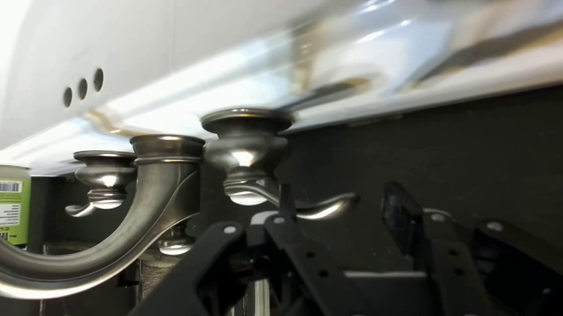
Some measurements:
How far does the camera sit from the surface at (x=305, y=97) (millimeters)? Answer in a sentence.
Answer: The camera is separated from the surface at (x=305, y=97) by 180 millimeters.
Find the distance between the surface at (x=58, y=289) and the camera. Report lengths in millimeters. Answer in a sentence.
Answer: Measured from the camera, the surface at (x=58, y=289) is 210 millimeters away.
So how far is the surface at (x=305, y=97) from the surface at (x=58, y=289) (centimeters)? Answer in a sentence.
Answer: Between the surface at (x=305, y=97) and the surface at (x=58, y=289), the distance is 20.1 centimeters.
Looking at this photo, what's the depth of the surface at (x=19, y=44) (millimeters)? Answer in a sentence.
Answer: Seen from the camera, the surface at (x=19, y=44) lies at a depth of 299 millimeters.
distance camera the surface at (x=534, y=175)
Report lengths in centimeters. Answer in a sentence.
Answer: The distance between the lens and the surface at (x=534, y=175) is 17.5 centimeters.
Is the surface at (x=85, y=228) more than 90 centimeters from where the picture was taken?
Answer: No
